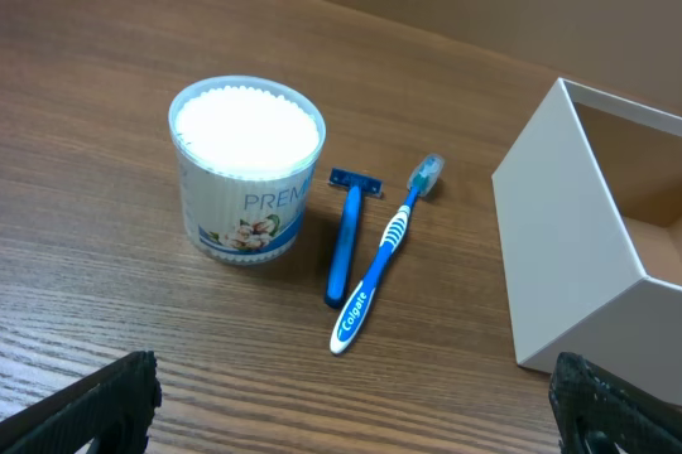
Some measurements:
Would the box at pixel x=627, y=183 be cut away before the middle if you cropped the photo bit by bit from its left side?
no
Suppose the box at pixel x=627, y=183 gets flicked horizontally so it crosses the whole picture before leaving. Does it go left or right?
left
